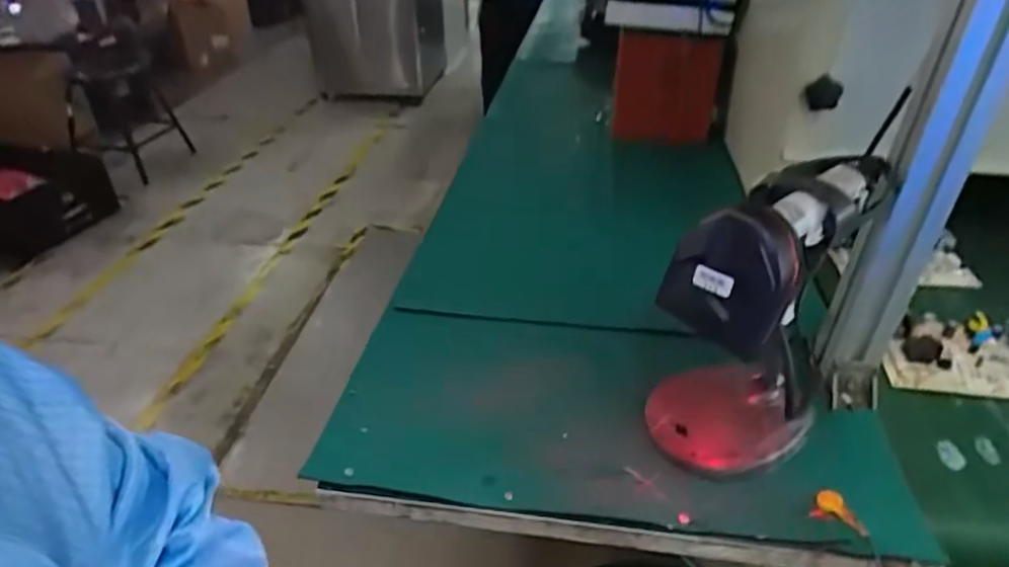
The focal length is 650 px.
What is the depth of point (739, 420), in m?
0.519
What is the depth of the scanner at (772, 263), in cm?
44.1
